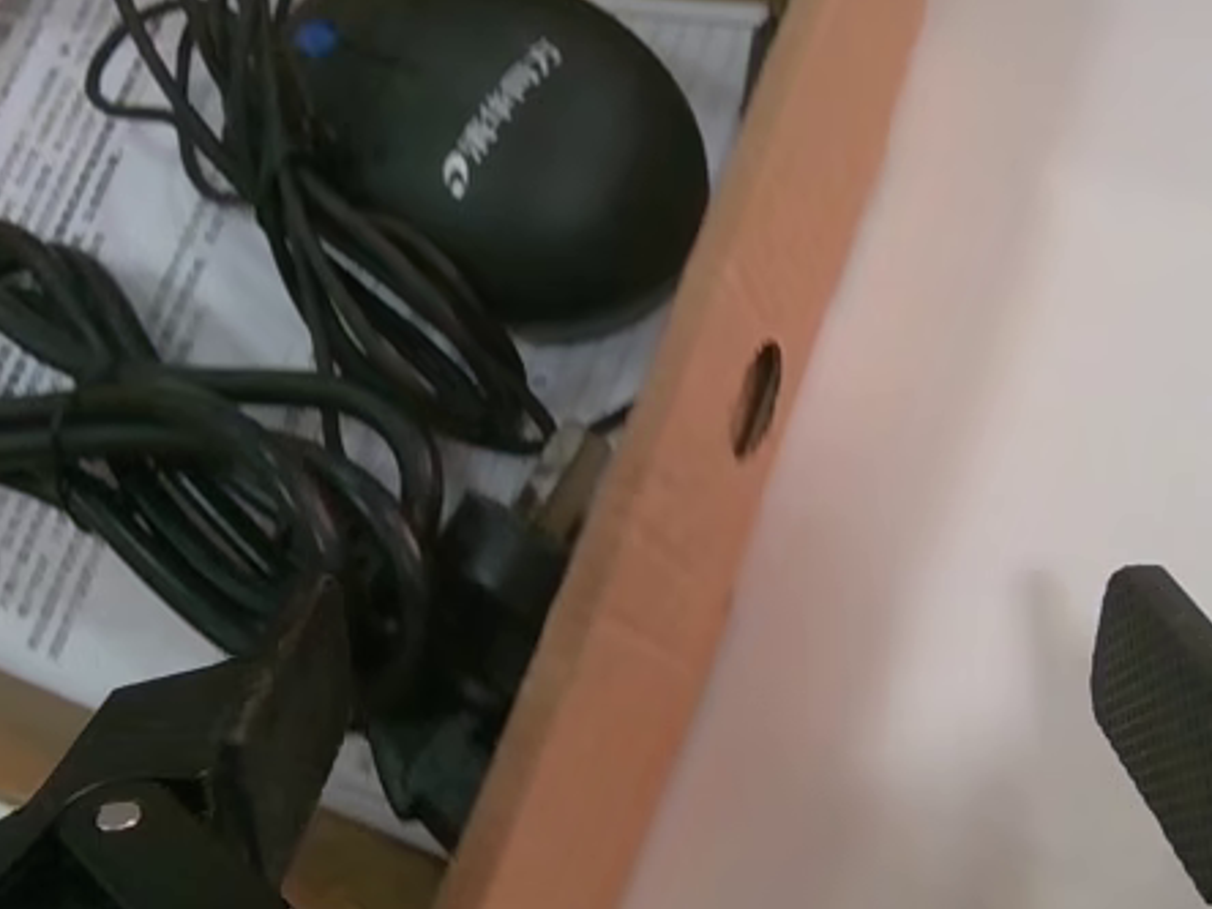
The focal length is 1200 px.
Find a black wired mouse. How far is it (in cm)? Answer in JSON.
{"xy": [500, 110], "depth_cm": 20.1}
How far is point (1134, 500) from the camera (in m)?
0.193
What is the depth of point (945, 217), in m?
0.211
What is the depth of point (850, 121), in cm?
19.2
